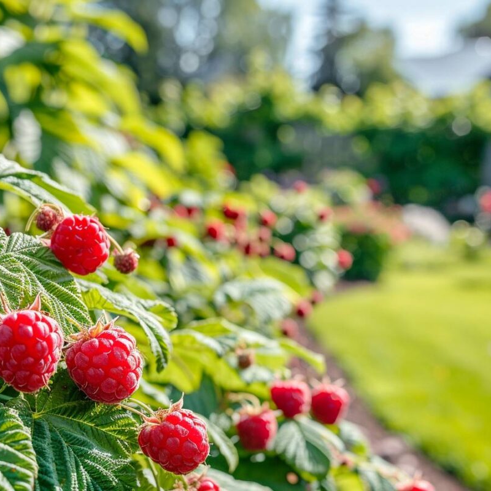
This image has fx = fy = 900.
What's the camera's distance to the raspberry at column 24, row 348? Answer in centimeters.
21.4 cm
